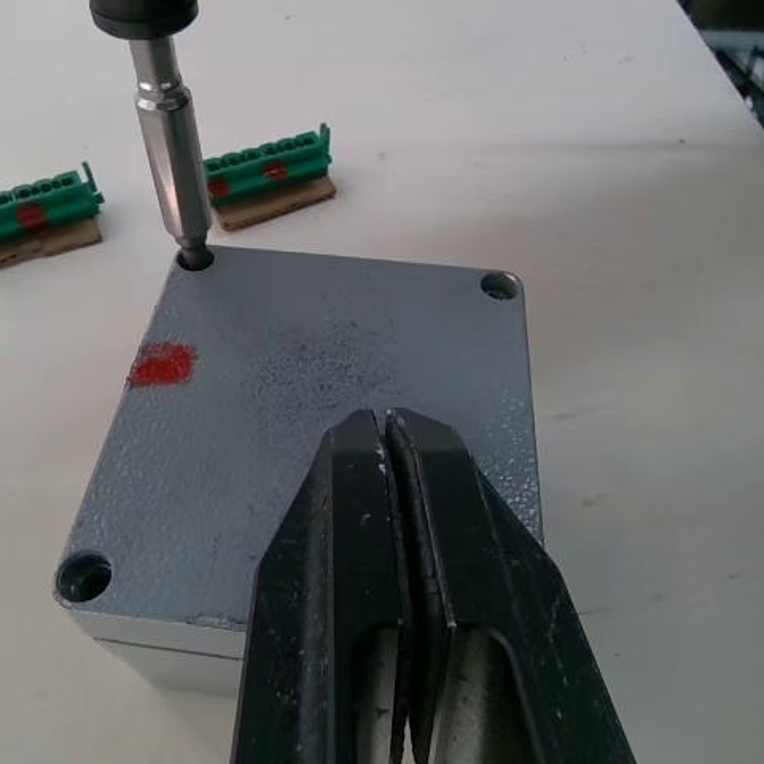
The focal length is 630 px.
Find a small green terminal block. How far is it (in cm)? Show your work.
Pixel: (280, 163)
Endpoints: (264, 145), (276, 186)
Apparent size = sqrt((276 - 264)^2 + (186 - 145)^2) = 43 px
Real size: about 1.4 cm
Distance = focal length * real size / apparent size = 630 * 1.4 / 43 = 20.5 cm
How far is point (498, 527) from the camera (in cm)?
6.8
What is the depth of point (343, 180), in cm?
22.6
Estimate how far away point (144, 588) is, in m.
0.088
